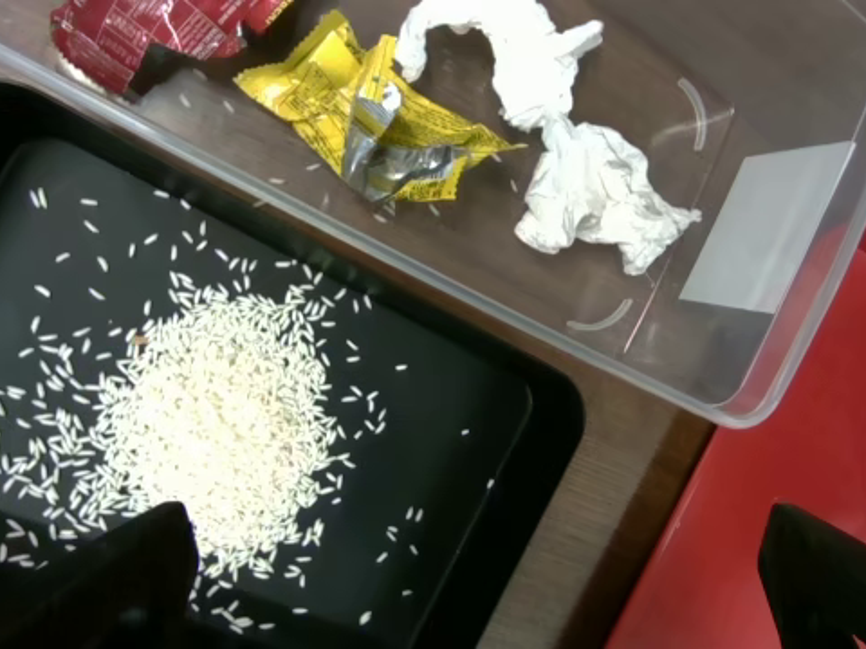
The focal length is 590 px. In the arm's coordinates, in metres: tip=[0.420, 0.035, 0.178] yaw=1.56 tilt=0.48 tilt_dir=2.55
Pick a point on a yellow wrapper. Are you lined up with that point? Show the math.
Yellow wrapper: pixel (323, 91)
Where the gripper would land: (369, 375)
Gap right in the picture ≈ -0.021 m
Gap up in the picture ≈ 0.124 m
Picture right, in the arm's axes = (cos(yaw), sin(yaw)) = (cos(1.56), sin(1.56)) = (0.011, 1.000)
Picture up, in the arm's axes = (-sin(yaw), cos(yaw)) = (-1.000, 0.011)
Move = gap right × picture right + gap up × picture up = -0.021 × (0.011, 1.000) + 0.124 × (-1.000, 0.011) = (-0.124, -0.020) m
Goal = tip + move = (0.420, 0.035) + (-0.124, -0.020) = (0.296, 0.015) m
Distance to move = √((-0.124)² + (-0.020)²) = 0.126 m
Lined up (within 0.02 m)? 0.126 ≥ 0.02, so no
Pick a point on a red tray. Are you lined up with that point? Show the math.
Red tray: pixel (803, 460)
Where the gripper would land: (369, 375)
Gap right in the picture ≈ 0.260 m
Gap up in the picture ≈ -0.060 m
Picture right, in the arm's axes = (cos(yaw), sin(yaw)) = (cos(1.56), sin(1.56)) = (0.011, 1.000)
Picture up, in the arm's axes = (-sin(yaw), cos(yaw)) = (-1.000, 0.011)
Move = gap right × picture right + gap up × picture up = 0.260 × (0.011, 1.000) + (-0.060) × (-1.000, 0.011) = (0.063, 0.259) m
Goal = tip + move = (0.420, 0.035) + (0.063, 0.259) = (0.483, 0.294) m
Distance to move = √(0.063² + 0.259²) = 0.267 m
Lined up (within 0.02 m)? 0.267 ≥ 0.02, so no
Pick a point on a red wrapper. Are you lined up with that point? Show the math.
Red wrapper: pixel (107, 29)
Where the gripper would land: (369, 375)
Gap right in the picture ≈ -0.098 m
Gap up in the picture ≈ 0.135 m
Picture right, in the arm's axes = (cos(yaw), sin(yaw)) = (cos(1.56), sin(1.56)) = (0.011, 1.000)
Picture up, in the arm's axes = (-sin(yaw), cos(yaw)) = (-1.000, 0.011)
Move = gap right × picture right + gap up × picture up = -0.098 × (0.011, 1.000) + 0.135 × (-1.000, 0.011) = (-0.136, -0.097) m
Goal = tip + move = (0.420, 0.035) + (-0.136, -0.097) = (0.284, -0.062) m
Distance to move = √((-0.136)² + (-0.097)²) = 0.167 m
Lined up (within 0.02 m)? 0.167 ≥ 0.02, so no
